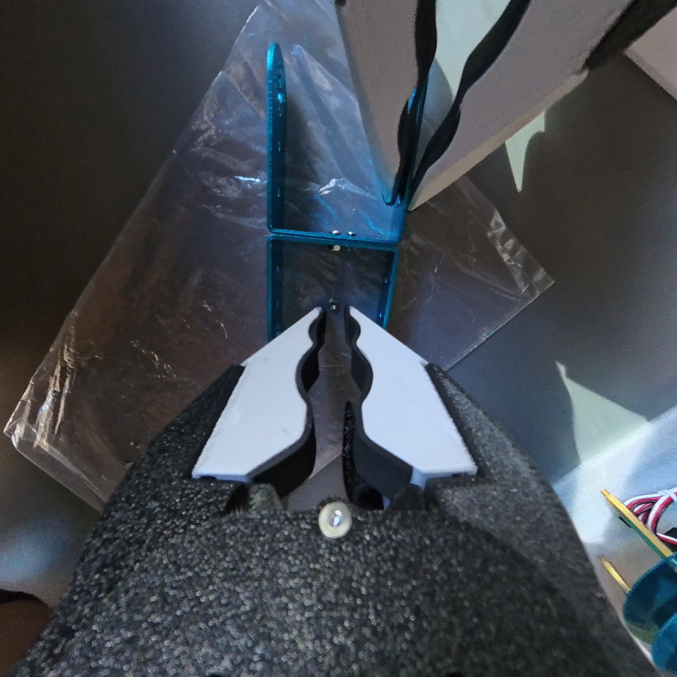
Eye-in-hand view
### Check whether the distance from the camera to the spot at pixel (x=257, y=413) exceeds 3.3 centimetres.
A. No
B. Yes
B. Yes

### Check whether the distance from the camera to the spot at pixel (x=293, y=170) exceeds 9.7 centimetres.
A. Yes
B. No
A. Yes

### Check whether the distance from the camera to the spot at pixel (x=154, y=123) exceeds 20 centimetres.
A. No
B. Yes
A. No

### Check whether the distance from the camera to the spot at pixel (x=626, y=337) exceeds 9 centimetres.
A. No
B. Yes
B. Yes

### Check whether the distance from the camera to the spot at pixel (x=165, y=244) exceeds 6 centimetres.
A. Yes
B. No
A. Yes

